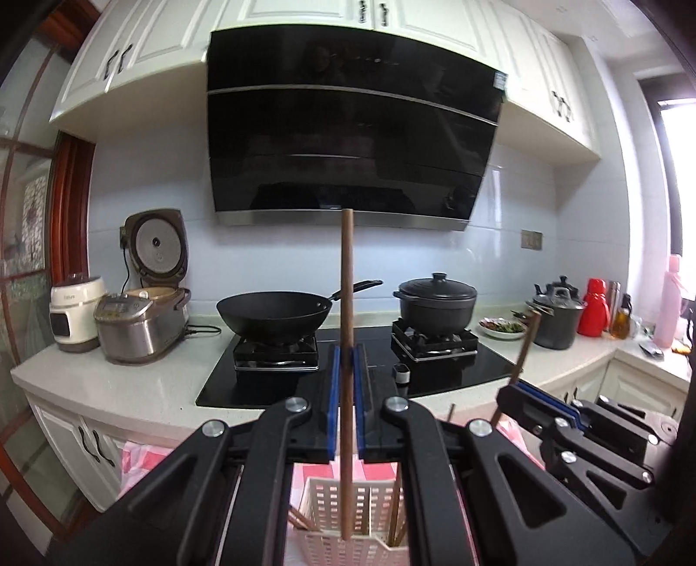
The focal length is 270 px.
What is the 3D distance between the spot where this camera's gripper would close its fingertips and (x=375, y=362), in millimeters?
587

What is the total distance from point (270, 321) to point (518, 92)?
3.525 ft

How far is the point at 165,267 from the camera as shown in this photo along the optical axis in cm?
79.2

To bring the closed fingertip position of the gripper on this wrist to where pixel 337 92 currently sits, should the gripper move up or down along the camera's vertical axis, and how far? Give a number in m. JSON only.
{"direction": "up", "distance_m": 0.562}

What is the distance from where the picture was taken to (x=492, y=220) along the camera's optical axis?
106.7cm

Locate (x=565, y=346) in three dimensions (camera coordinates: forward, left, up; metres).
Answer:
(0.677, -0.748, -0.205)

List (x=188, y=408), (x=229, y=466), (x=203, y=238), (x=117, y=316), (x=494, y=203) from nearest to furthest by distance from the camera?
(x=229, y=466)
(x=188, y=408)
(x=117, y=316)
(x=203, y=238)
(x=494, y=203)

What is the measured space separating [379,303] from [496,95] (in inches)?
34.92

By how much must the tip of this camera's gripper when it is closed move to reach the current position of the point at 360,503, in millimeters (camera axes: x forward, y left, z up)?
(124, -17, -236)

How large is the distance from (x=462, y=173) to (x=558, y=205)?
86.2 centimetres

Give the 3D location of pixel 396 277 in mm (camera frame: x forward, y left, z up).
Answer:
(1034, -194, 37)

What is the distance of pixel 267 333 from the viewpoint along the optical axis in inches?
23.84

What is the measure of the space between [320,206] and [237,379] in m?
0.56

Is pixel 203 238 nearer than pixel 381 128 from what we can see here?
No

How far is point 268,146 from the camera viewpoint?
2.190 feet

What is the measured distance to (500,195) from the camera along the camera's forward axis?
1054mm

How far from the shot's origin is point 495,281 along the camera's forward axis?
3.692 feet

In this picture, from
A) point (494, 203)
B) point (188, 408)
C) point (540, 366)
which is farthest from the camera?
point (494, 203)

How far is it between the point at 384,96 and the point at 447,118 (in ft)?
0.69

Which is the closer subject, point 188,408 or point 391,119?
point 188,408

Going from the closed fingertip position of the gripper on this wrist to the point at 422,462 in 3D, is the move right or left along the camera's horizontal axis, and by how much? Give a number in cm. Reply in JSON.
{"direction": "right", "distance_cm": 1.9}

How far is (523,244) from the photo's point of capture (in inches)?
44.21

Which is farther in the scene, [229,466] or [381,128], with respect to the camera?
[381,128]

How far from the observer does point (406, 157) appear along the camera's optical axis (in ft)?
2.44

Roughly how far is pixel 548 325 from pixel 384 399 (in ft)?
2.96

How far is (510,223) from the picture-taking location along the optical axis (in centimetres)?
108.8

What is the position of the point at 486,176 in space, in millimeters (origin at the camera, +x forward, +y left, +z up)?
(1025, -628, 497)
